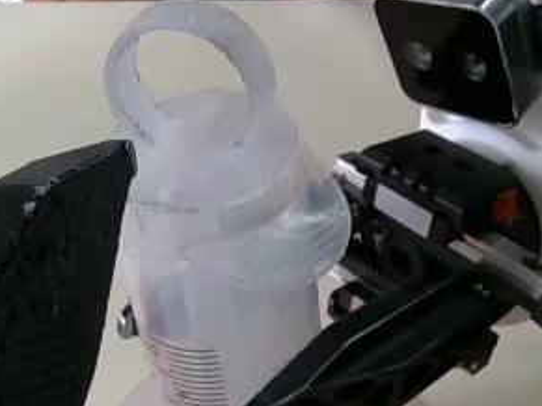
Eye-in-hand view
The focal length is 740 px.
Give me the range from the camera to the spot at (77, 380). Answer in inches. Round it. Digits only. 3
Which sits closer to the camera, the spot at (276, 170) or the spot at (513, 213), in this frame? spot at (276, 170)
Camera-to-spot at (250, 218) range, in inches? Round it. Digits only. 6
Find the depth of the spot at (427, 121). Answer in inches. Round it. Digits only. 9
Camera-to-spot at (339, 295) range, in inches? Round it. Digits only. 9
